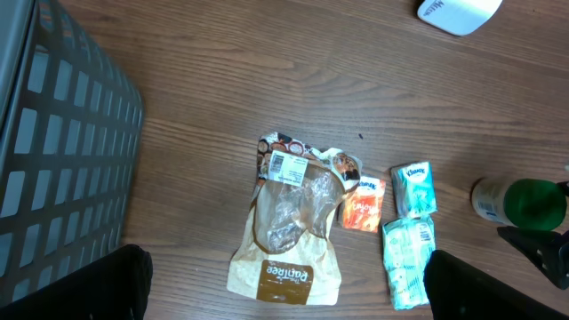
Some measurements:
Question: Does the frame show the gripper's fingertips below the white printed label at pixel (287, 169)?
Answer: yes

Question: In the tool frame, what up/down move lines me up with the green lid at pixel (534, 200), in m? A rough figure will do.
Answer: down 0.12 metres

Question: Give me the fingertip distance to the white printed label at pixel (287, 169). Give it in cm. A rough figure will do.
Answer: approx. 28 centimetres

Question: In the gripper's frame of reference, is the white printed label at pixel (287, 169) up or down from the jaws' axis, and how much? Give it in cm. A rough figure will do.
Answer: down 10 centimetres

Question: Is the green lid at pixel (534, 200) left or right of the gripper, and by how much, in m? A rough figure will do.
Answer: right 0.30 metres

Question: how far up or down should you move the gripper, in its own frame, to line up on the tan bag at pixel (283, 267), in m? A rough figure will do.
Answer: down 0.22 metres

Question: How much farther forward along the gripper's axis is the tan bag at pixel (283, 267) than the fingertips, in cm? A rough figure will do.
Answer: approx. 21 centimetres

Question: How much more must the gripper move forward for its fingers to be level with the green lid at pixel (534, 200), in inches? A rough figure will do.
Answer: approx. 9 inches

